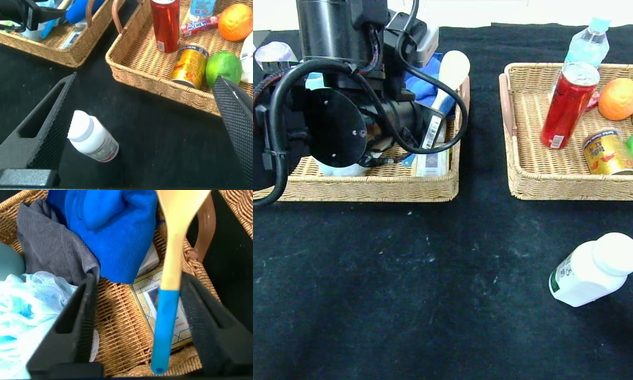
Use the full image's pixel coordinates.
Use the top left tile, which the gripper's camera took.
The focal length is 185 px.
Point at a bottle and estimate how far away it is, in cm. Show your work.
Position in the image: (92, 138)
Opposite edges: (85, 154), (100, 122)
Span in pixels = √((100 − 85)² + (154 − 122)²) = 35 px
True span ≈ 5.3 cm
Depth = focal length × true span ÷ span in pixels = 185 × 5.3 ÷ 35 = 28.0 cm
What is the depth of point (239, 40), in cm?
44.1
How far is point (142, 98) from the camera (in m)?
0.413
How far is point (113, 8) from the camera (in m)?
0.399
